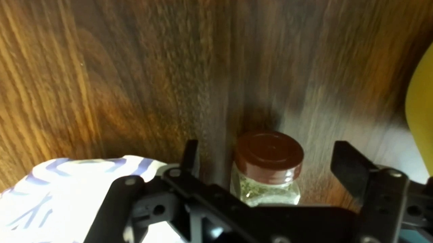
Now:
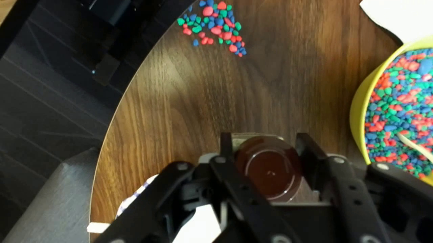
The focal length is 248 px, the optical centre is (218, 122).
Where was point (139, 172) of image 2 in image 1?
[38, 139]
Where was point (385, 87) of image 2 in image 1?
out of view
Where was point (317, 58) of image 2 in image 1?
out of view
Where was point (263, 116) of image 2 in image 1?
[263, 59]
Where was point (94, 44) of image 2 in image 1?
out of view
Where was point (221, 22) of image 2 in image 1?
out of view
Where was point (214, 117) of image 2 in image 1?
[170, 54]
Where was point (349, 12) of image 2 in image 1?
out of view
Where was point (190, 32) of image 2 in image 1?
out of view
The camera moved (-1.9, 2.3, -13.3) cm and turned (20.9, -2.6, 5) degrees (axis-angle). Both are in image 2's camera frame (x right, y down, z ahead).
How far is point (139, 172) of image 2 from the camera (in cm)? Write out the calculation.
In image 1: (38, 139)
Lens distortion: small
Without the rotation = (38, 139) rotated by (-20.9, 2.6, -5) degrees = (43, 252)
Shift in x = 43 - 139 = -96 px
Pixels from centre = 43 - 218 = -175 px
Depth = (focal length * move right - pixels from centre * move ahead) / shift = (248 * (-1.9) - (-175) * (-13.3)) / (-96) = (-471.2 - 2327.5) / (-96) = -2798.7 / (-96) = 29.2 cm
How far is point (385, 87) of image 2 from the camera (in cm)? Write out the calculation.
In image 1: out of view, so can't triangulate
Depth: about 26.1 cm
